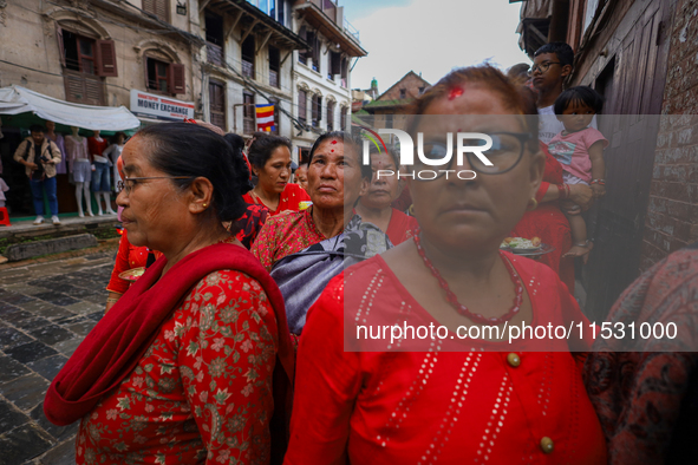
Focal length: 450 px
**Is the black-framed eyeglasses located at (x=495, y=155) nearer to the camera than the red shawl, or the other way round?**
black-framed eyeglasses

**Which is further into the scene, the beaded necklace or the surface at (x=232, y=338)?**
surface at (x=232, y=338)

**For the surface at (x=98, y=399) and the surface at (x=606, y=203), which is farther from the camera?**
surface at (x=98, y=399)

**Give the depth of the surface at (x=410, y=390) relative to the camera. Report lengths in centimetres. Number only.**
54.2

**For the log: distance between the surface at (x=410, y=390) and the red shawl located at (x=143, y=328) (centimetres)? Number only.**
40.3

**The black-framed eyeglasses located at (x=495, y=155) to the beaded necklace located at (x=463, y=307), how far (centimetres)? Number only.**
18.5

